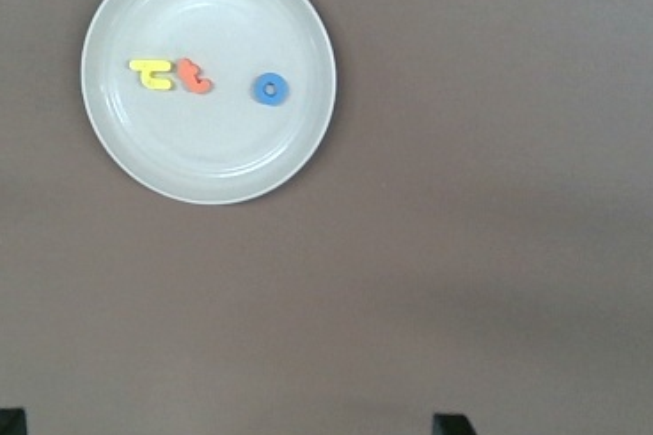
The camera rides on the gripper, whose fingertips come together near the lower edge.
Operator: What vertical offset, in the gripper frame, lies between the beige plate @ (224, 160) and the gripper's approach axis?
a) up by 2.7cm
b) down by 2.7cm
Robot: a)
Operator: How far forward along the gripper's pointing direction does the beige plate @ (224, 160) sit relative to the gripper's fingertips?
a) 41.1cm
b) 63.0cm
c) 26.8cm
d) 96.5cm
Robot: a)
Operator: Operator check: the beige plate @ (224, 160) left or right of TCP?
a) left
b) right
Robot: a)
